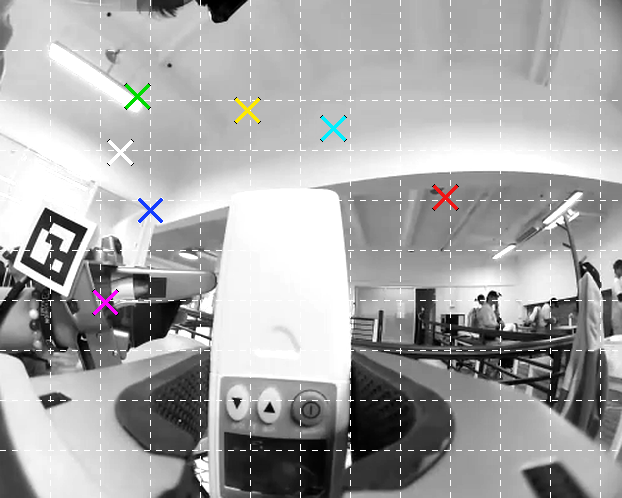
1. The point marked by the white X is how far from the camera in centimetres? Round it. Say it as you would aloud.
one hundred seventy-nine centimetres
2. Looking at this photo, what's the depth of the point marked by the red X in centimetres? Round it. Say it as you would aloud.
three hundred fifty-nine centimetres
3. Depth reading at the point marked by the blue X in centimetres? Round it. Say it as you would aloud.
two hundred thirty-three centimetres
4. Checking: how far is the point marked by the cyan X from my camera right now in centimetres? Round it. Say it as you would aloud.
one hundred seventy-one centimetres
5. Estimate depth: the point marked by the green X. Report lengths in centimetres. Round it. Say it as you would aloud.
one hundred eleven centimetres
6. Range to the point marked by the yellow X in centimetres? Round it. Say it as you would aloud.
two hundred thirty-three centimetres
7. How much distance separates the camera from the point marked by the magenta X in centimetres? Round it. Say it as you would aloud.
eleven centimetres
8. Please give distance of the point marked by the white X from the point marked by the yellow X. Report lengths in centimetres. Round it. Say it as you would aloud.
two hundred one centimetres
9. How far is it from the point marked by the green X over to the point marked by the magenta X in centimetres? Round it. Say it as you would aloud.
two hundred thirty-eight centimetres
